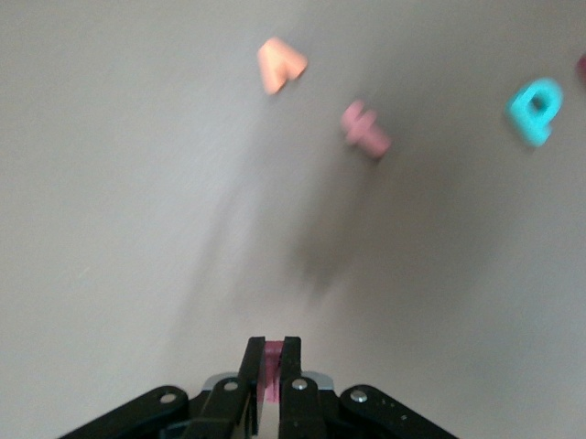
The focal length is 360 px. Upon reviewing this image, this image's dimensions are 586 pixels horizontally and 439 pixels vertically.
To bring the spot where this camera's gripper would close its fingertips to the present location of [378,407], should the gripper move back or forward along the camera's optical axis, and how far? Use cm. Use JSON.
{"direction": "back", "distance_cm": 6.1}

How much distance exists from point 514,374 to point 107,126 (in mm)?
314

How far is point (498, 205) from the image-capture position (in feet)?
0.724

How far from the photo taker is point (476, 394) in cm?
25.0

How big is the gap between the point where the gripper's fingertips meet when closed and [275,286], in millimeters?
71

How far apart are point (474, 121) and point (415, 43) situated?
5.7 centimetres

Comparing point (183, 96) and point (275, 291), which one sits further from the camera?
point (275, 291)

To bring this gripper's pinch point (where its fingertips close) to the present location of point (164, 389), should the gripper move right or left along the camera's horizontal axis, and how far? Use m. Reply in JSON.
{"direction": "left", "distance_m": 0.031}

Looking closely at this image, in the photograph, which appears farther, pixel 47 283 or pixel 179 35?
pixel 47 283

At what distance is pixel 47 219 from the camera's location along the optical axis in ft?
0.729

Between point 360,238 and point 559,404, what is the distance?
19.3 cm

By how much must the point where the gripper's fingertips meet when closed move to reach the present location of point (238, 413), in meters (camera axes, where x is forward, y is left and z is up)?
(-0.065, 0.006, 0.008)

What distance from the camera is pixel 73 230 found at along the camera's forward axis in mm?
224

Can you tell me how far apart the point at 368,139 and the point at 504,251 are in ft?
0.381

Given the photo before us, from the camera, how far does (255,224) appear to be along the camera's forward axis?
0.223 m

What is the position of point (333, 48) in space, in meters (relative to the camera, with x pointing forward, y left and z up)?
(0.201, -0.022, 0.100)

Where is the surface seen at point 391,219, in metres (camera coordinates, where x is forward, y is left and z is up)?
(0.223, -0.060, 0.003)

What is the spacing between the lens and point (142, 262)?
9.00 inches

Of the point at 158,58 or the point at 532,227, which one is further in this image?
the point at 532,227

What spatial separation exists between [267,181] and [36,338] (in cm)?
19.3

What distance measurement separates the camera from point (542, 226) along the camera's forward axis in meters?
0.224

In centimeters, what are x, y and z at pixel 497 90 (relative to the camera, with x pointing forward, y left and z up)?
(20.6, -11.8, 7.8)

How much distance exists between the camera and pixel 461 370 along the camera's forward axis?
0.808ft

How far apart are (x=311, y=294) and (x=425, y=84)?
146mm

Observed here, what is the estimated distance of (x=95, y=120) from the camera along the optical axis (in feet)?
0.686
